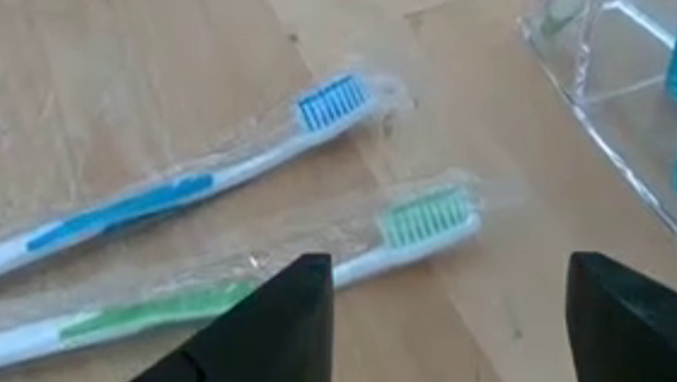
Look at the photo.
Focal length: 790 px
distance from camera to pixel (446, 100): 288 millimetres
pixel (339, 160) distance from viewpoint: 271 millimetres
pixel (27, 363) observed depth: 228 millimetres
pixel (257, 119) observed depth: 288 millimetres
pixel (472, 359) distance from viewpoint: 219 millimetres
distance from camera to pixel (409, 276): 238 millimetres
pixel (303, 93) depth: 296 millimetres
